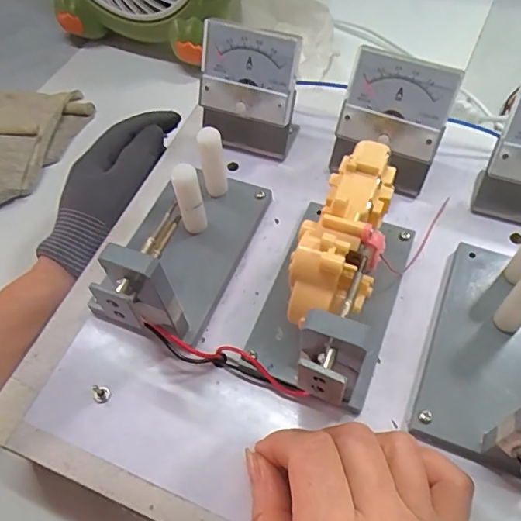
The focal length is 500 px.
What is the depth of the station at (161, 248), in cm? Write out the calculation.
Edges: (217, 130), (115, 324)
Real size ~ 12.3 cm
Size in the image = sqrt((217 - 115)**2 + (324 - 130)**2) = 219 px
Distance = focal length * real size / size in the image = 500 * 12.3 / 219 = 28.1 cm
